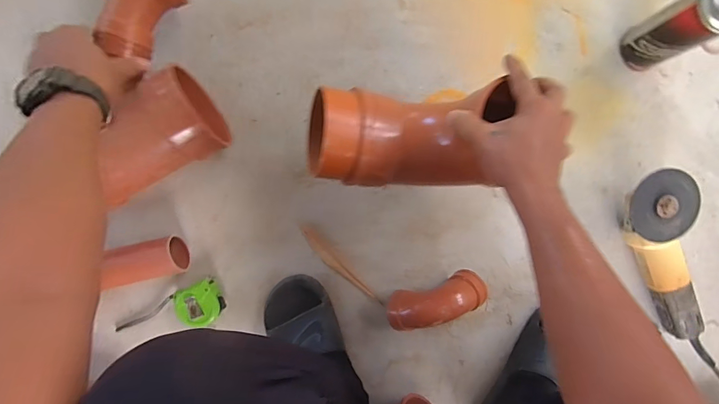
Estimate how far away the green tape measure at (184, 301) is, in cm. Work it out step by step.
Endpoints: (116, 332), (221, 290)
Actual span ≈ 17.3 cm
Apparent span = sqrt((221 - 116)^2 + (332 - 290)^2) = 113 px
Focal length ≈ 400 px
Distance from the camera = focal length * actual span / apparent span = 400 * 17.3 / 113 = 61.2 cm
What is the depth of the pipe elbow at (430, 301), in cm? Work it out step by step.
Endpoints: (386, 318), (486, 286)
Actual span ≈ 16.2 cm
Apparent span = sqrt((486 - 386)^2 + (318 - 286)^2) = 105 px
Distance from the camera = focal length * actual span / apparent span = 400 * 16.2 / 105 = 61.7 cm
